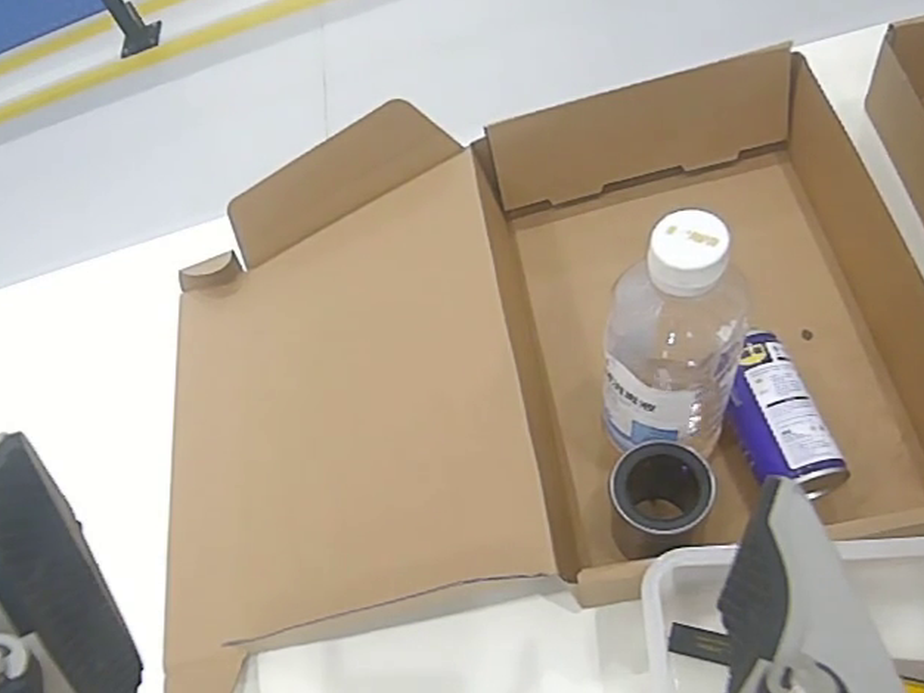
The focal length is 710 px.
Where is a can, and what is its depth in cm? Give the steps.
Position in the image: (781, 431)
Opposite edges: (738, 439), (813, 400)
Span in the image = √((813 - 738)² + (439 - 400)²) = 85 px
Physical span ≈ 4.3 cm
Distance from the camera = focal length × physical span / span in the image = 710 × 4.3 / 85 = 35.9 cm
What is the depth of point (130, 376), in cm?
57.6
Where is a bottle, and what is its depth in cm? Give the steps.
Position in the image: (676, 323)
Opposite edges: (610, 318), (740, 345)
Span in the image = √((740 - 610)² + (345 - 318)²) = 133 px
Physical span ≈ 5.6 cm
Distance from the camera = focal length × physical span / span in the image = 710 × 5.6 / 133 = 29.9 cm
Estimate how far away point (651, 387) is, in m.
0.33
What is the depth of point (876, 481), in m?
0.39
